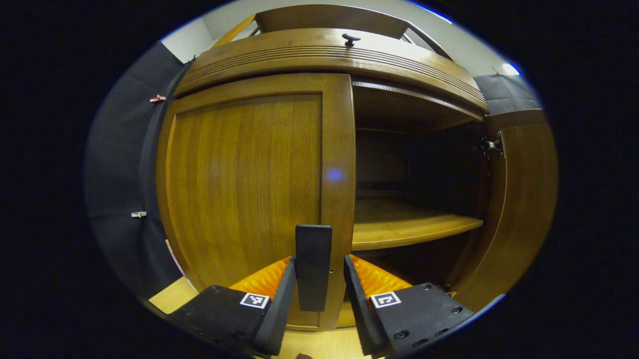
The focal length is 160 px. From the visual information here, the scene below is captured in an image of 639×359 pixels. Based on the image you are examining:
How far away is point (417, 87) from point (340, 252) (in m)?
0.249

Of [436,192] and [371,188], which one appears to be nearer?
[436,192]

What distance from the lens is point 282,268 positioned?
118 millimetres

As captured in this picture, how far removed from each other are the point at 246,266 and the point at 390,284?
17.4 cm

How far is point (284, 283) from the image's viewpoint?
0.092 metres

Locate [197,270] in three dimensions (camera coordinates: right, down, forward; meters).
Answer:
(-0.200, 0.169, 0.170)

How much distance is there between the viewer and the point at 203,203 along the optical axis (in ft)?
0.522

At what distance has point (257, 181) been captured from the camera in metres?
0.158

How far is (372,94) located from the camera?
0.164m

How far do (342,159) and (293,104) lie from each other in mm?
84

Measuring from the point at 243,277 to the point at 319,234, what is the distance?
0.156 metres

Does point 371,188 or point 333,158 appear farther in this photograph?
point 371,188

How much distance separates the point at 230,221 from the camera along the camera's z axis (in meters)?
0.162

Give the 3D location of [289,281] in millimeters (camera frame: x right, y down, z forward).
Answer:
(-22, 90, 102)

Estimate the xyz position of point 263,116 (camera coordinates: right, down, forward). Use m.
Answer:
(-0.056, -0.079, 0.150)

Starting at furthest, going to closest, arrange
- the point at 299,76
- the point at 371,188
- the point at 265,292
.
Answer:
1. the point at 371,188
2. the point at 299,76
3. the point at 265,292

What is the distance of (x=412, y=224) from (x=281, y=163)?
0.831 ft

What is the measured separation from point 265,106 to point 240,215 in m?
0.139

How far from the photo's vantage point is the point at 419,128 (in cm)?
32.9

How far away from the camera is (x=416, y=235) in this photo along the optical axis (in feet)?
0.646

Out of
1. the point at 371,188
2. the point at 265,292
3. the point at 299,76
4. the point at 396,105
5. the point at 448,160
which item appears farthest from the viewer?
the point at 371,188

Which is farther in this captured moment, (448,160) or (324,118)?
(448,160)

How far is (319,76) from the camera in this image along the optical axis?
138 mm
